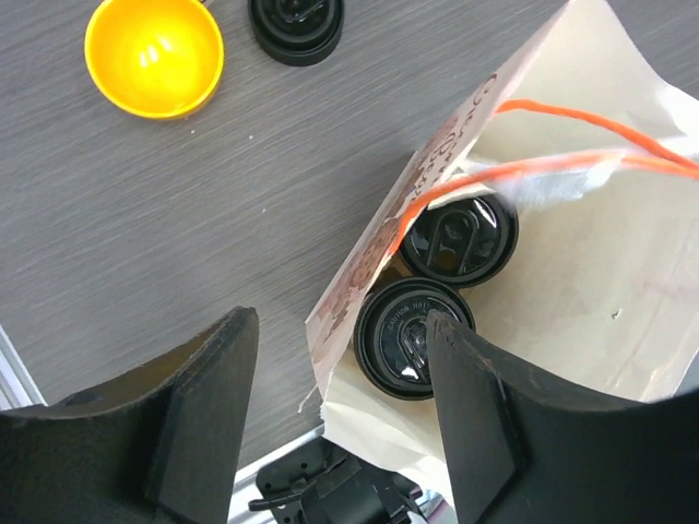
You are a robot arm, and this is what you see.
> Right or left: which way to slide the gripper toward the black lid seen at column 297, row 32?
left
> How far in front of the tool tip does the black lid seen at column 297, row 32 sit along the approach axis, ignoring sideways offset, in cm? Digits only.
33.0
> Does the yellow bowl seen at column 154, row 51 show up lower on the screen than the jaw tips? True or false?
false
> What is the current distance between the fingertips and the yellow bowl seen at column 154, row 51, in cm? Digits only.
36.4
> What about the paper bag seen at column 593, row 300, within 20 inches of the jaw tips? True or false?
true
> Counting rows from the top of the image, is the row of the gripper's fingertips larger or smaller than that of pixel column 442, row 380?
smaller
